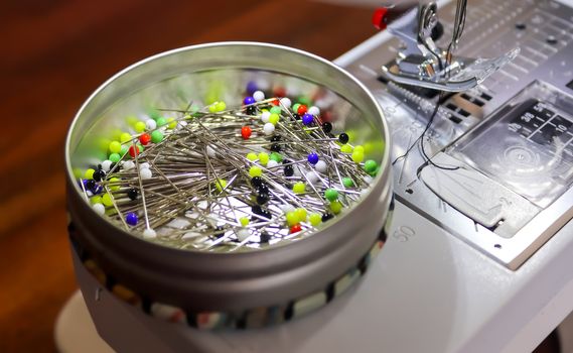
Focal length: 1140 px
Query: How wide is the metal tin, for grasping purposes?
Result: roughly 8.0 centimeters
Query: Can you tell how far the metal tin is from the camera?
Result: roughly 27.1 centimeters
